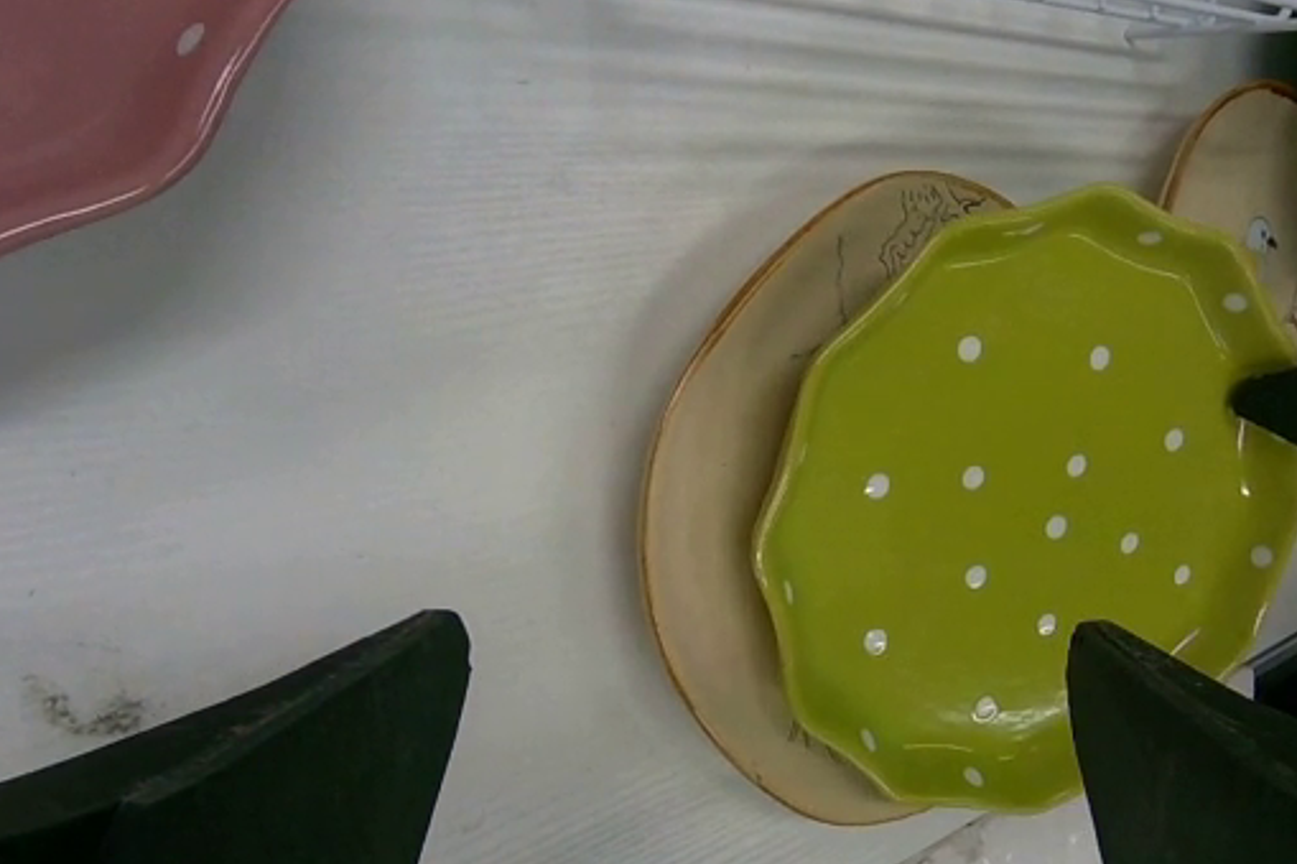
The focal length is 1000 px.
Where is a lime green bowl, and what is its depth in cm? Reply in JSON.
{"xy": [1020, 462], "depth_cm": 30.5}
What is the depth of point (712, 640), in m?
0.280
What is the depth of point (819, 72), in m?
0.296
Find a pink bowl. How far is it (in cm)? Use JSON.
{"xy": [136, 3], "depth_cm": 15.6}
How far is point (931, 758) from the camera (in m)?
0.315
